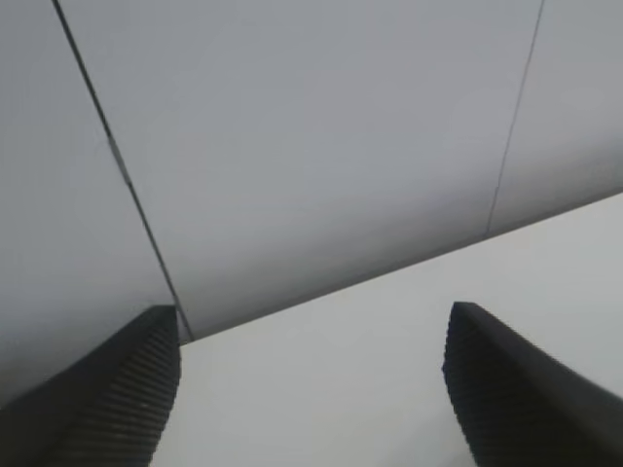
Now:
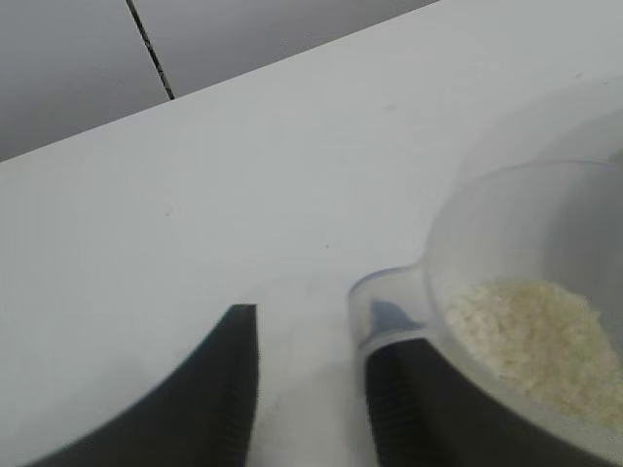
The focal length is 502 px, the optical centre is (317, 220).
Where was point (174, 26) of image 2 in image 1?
[180, 291]
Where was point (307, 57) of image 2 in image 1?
[278, 329]
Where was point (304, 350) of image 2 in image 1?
out of view
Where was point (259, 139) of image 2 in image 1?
[234, 424]
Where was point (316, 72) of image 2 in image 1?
[283, 351]
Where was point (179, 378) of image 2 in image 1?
on the gripper
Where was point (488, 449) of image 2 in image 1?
on the gripper
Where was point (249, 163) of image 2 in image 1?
[225, 452]
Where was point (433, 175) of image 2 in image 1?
out of view
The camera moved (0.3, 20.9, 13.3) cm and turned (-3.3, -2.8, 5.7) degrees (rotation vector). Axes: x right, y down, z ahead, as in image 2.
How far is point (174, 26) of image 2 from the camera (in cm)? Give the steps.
In image 1: (180, 291)
Lens distortion: small
With the camera's turn undone = (180, 291) rotated by (3.3, 2.8, -5.7) degrees = (213, 273)
Disparity in y = 273 - 26 = 247 px
Pixels from centre = 273 - 220 = 53 px
Depth = (focal length * move down - pixels from centre * move ahead) / disparity = (502 * 20.9 - 53 * 13.3) / 247 = (10491.8 - 704.9) / 247 = 9786.9 / 247 = 39.6 cm
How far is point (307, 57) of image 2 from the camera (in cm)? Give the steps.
In image 1: (278, 329)
Lens distortion: small
With the camera's turn undone = (278, 329) rotated by (3.3, 2.8, -5.7) degrees = (312, 301)
Disparity in y = 301 - 57 = 244 px
Pixels from centre = 301 - 220 = 81 px
Depth = (focal length * move down - pixels from centre * move ahead) / disparity = (502 * 20.9 - 81 * 13.3) / 244 = (10491.8 - 1077.3) / 244 = 9414.5 / 244 = 38.6 cm
